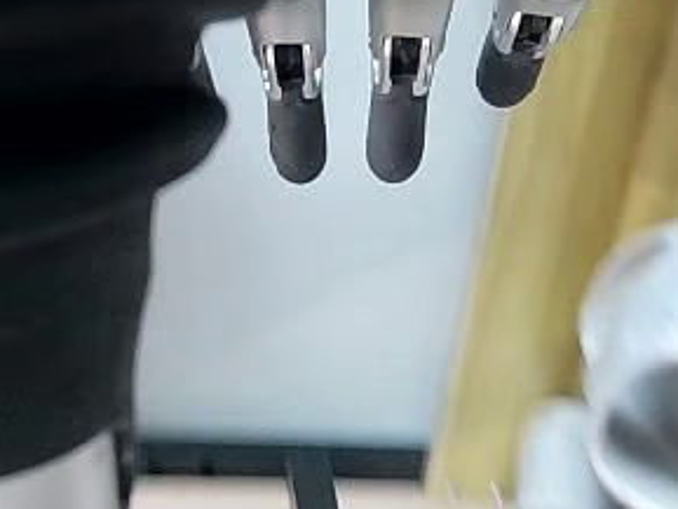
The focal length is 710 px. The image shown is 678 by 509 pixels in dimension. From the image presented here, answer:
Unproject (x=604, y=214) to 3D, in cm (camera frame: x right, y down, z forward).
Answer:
(16.3, -2.4, 43.2)

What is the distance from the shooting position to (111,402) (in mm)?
64

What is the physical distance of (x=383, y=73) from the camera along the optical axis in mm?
154

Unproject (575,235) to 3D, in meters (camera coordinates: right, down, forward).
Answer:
(0.147, -0.011, 0.439)

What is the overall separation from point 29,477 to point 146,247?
0.020 meters

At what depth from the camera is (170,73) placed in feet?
0.186

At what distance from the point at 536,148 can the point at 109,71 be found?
0.397 m

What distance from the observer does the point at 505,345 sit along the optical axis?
1.531 feet

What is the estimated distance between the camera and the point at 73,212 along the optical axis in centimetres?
5.2

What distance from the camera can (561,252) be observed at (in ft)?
1.454

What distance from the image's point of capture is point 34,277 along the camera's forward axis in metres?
0.053

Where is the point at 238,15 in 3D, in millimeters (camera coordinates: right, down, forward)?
(-9, -21, 61)

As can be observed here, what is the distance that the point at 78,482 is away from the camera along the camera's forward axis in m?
0.062

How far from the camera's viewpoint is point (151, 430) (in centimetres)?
50.4
